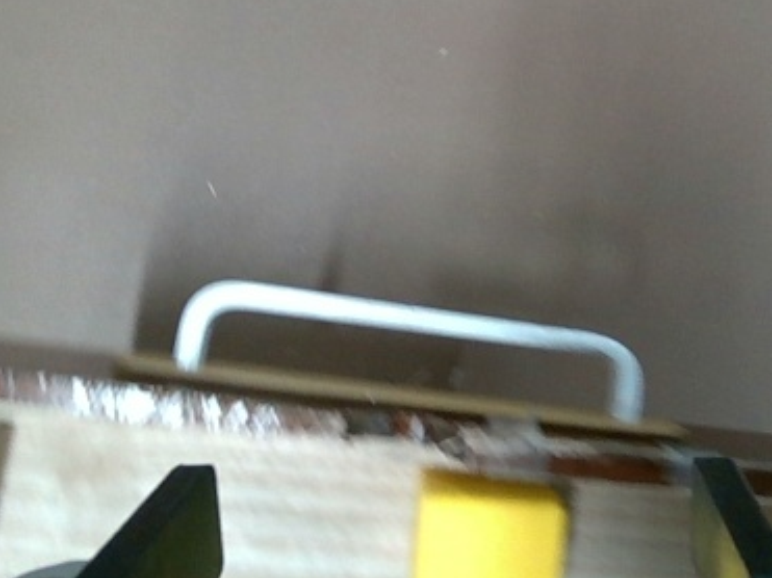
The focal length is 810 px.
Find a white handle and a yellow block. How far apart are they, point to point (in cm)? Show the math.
White handle: at (225, 296), depth: about 33.9 cm
Yellow block: at (490, 554), depth: about 27.9 cm
Gap across the image: about 13.9 cm
Depth gap = 33.9 - 27.9 = 6.0 cm
Total distance = sqrt(gap across the image^2 + depth gap^2) = sqrt(13.9^2 + 6.0^2) = 15.1 cm
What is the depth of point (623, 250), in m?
0.458
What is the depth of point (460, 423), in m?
0.228
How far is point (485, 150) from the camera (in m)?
0.450
